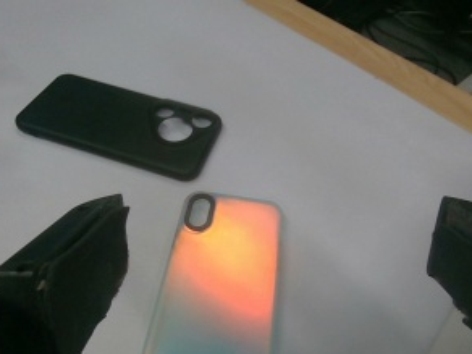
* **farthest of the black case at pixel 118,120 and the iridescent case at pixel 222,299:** black case
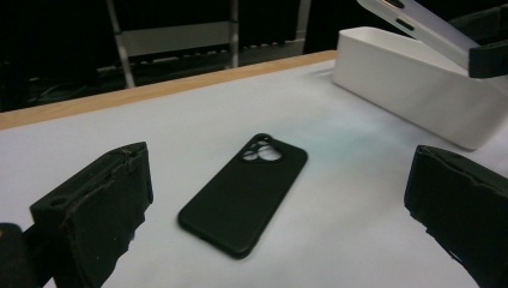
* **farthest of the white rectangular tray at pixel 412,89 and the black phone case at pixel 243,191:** white rectangular tray
